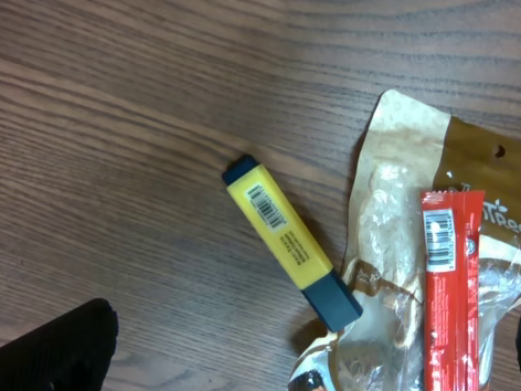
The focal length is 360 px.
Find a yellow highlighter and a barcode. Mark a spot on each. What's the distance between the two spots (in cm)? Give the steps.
Yellow highlighter: at (254, 190), depth ~ 20.6 cm
Barcode: at (440, 236), depth ~ 18.7 cm
Gap in the image plane ~ 10.3 cm
Depth gap = 20.6 - 18.7 = 1.9 cm
Straight-line distance = sqrt(gap in the image plane**2 + depth gap**2) = sqrt(10.3**2 + 1.9**2) = 10.5 cm
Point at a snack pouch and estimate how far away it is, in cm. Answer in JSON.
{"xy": [428, 151], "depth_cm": 20.5}
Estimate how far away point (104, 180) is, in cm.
21.8
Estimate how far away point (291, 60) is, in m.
0.208
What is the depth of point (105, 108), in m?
0.210
